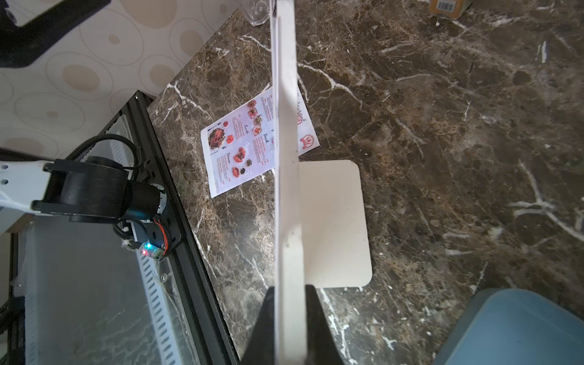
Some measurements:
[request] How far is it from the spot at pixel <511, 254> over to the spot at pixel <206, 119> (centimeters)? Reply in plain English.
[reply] Going straight from the spot at pixel <511, 254> to the spot at pixel <206, 119> covers 48.0 cm.
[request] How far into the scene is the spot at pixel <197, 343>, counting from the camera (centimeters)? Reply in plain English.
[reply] The camera is separated from the spot at pixel <197, 343> by 30.8 cm.
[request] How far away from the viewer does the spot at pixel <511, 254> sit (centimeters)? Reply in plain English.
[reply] By my estimate, the spot at pixel <511, 254> is 20.5 cm from the camera.
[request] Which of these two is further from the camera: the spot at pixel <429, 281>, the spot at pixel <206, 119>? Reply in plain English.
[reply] Checking the spot at pixel <429, 281> against the spot at pixel <206, 119>, the farther from the camera turns out to be the spot at pixel <206, 119>.
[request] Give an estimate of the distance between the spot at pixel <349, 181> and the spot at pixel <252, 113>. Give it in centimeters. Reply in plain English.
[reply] From the spot at pixel <349, 181> to the spot at pixel <252, 113> it is 20.8 cm.
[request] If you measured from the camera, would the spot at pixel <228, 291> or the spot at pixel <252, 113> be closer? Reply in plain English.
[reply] In this photo, of the spot at pixel <228, 291> and the spot at pixel <252, 113>, the one closer to the camera is the spot at pixel <228, 291>.
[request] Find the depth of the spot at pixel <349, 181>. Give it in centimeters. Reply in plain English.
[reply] Relative to the camera, the spot at pixel <349, 181> sits at a depth of 27.6 cm.
